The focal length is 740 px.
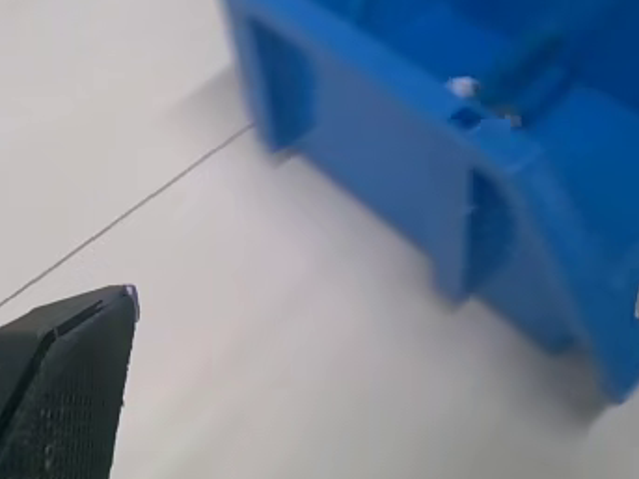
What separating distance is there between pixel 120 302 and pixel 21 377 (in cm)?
2.7

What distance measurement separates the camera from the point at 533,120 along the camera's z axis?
0.28 m

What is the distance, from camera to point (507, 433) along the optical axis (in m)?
0.20

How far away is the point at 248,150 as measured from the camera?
28.6cm

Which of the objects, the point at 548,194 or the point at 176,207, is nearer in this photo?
the point at 548,194

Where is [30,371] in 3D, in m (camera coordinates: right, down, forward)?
(-0.028, 0.013, 0.072)

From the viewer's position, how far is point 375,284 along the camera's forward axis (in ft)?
0.79

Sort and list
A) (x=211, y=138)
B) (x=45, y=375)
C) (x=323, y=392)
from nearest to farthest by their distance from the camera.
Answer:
(x=45, y=375)
(x=323, y=392)
(x=211, y=138)

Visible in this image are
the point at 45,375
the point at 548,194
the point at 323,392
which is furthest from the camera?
the point at 323,392

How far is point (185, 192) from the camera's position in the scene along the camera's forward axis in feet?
0.91

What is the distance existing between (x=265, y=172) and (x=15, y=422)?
0.710ft

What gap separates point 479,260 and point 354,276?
46mm

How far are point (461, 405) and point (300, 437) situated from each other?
0.05m

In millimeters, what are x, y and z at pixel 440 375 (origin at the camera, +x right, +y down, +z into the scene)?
(36, 40, 218)

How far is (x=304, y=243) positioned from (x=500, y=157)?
104 millimetres

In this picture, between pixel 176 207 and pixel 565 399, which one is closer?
pixel 565 399

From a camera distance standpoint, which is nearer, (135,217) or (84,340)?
(84,340)

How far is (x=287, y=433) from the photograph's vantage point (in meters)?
0.21

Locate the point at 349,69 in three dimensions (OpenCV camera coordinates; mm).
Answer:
(8, -45, 196)

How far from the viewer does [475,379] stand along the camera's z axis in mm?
216

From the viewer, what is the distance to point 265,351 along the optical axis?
0.23 metres

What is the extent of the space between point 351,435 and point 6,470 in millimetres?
155

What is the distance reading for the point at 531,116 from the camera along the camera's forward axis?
10.89 inches
